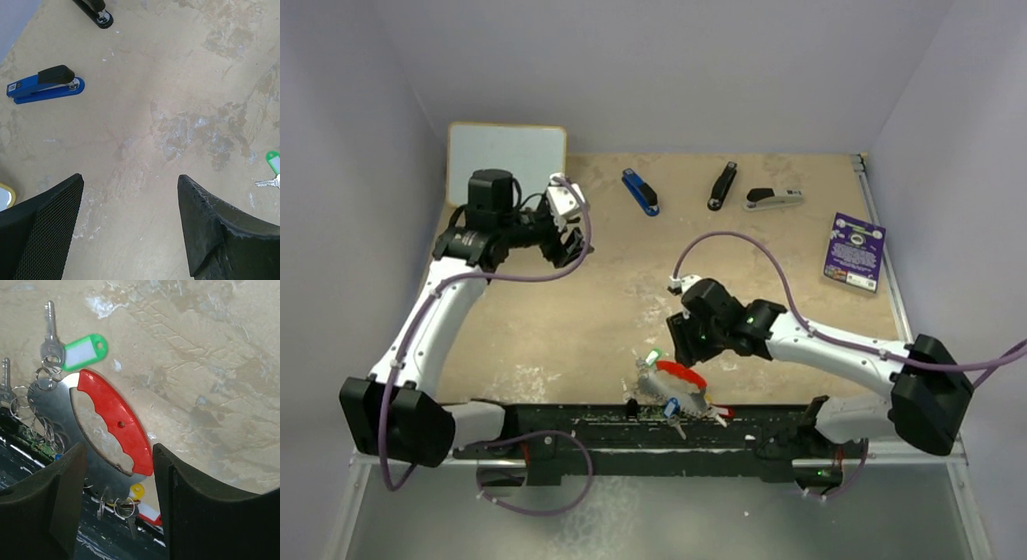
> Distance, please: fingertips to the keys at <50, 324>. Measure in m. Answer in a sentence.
The gap between the jaw tips and the keys at <50, 324> is about 0.126 m.
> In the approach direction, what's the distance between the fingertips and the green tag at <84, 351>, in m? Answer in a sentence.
The remaining forward travel before the fingers are even with the green tag at <84, 351> is 0.089 m.
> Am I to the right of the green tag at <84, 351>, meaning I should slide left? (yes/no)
yes
